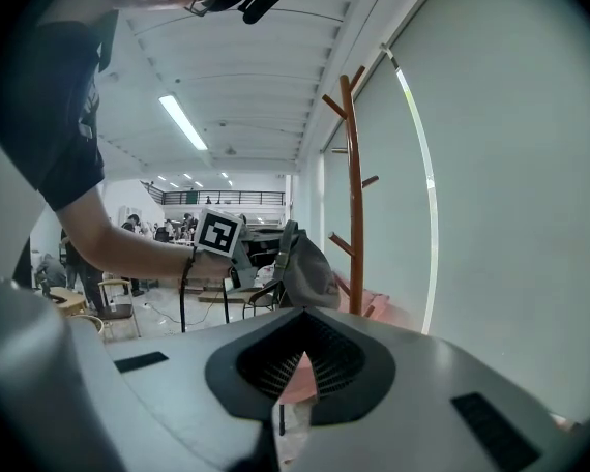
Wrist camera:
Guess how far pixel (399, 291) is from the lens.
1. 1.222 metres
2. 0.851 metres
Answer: 2
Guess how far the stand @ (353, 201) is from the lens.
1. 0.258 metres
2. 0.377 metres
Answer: 2
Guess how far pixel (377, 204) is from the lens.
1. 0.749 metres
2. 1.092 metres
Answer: 2
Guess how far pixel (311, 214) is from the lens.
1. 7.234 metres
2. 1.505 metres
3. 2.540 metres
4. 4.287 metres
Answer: 3
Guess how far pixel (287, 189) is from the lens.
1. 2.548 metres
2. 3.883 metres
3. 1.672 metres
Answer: 2
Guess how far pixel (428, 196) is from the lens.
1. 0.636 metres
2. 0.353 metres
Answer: 1
